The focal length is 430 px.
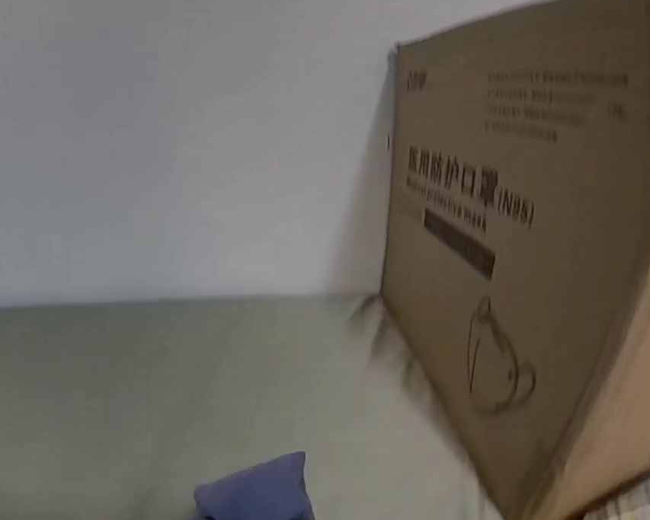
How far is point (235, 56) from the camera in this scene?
719 millimetres

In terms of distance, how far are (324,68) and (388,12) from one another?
0.546ft

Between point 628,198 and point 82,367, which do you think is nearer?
point 628,198

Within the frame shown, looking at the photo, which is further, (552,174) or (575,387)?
(552,174)

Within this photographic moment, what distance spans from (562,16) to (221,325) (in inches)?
25.84

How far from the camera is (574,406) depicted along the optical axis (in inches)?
12.41

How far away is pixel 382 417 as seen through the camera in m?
0.52

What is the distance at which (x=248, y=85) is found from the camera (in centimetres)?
74.1

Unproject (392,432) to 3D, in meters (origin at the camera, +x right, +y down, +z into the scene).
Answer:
(0.087, 0.206, 0.494)

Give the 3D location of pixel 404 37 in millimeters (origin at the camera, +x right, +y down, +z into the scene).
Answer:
(158, -420, 756)

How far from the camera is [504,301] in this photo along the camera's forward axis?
0.44 meters

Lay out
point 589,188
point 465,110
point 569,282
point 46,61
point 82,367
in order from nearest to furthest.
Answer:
point 589,188 → point 569,282 → point 465,110 → point 82,367 → point 46,61

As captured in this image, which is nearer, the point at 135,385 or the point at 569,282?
the point at 569,282

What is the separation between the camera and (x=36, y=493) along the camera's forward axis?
33.3 cm

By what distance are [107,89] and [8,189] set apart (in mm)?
286

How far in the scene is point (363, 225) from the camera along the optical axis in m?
0.87

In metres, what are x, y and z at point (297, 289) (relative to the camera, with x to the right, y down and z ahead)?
(-0.056, 0.061, 0.891)

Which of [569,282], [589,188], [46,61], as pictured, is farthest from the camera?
[46,61]

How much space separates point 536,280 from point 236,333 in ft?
1.59

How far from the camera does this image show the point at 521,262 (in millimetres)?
414

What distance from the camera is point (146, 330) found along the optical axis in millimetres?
689

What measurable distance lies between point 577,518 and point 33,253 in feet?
3.25

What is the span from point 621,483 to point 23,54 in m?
1.09
